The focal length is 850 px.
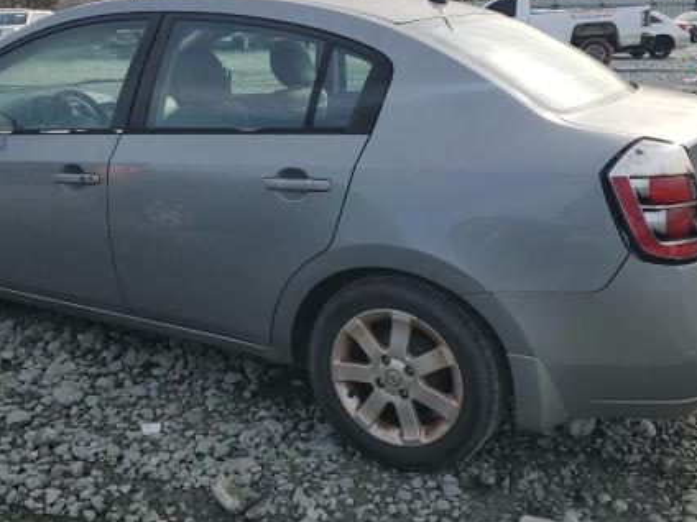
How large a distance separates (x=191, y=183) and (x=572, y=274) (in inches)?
54.9

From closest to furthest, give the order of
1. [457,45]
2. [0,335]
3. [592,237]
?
[592,237], [457,45], [0,335]

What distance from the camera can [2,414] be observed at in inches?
133

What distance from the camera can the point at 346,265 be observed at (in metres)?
2.85

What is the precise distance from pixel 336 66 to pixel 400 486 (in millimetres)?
1465

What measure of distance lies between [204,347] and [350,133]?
156 cm

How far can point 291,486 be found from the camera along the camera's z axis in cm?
294

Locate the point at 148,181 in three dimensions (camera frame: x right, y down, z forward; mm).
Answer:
(-763, -305, 3196)

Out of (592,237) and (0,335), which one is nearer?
(592,237)

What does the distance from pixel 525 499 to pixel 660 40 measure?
25.9 meters

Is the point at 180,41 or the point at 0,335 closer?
the point at 180,41

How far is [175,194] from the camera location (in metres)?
3.14

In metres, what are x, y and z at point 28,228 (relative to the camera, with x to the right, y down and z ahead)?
(-1.37, -0.14, 3.57)

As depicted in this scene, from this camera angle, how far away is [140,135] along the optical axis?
10.7ft

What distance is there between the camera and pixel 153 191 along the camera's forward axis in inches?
126

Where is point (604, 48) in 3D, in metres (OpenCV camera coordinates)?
(6.95, -5.81, 23.60)

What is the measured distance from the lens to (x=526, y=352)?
106 inches

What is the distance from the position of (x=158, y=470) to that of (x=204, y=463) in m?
0.17

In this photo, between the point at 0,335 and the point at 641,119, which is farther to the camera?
the point at 0,335

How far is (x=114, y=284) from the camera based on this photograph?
3.41 metres

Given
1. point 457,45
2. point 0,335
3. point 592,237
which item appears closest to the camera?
point 592,237

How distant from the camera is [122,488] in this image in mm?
2907

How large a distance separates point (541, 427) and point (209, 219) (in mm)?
1351
